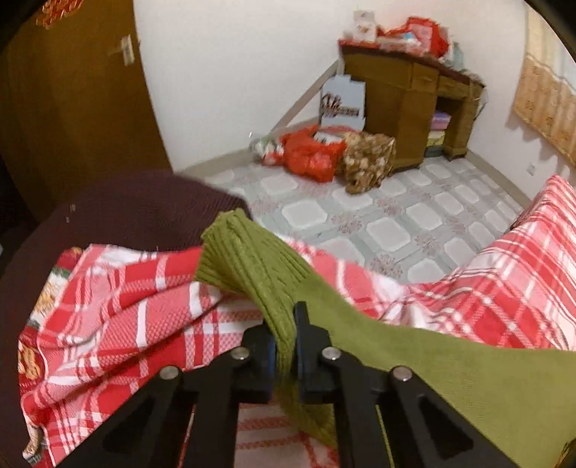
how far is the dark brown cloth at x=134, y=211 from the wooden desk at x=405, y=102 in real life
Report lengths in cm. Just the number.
129
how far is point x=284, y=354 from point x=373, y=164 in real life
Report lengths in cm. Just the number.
125
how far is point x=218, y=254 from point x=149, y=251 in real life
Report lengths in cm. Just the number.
13
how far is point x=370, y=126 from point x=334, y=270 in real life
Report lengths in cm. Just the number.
141
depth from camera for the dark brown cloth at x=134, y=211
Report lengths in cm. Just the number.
24
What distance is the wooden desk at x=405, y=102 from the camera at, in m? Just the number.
0.97
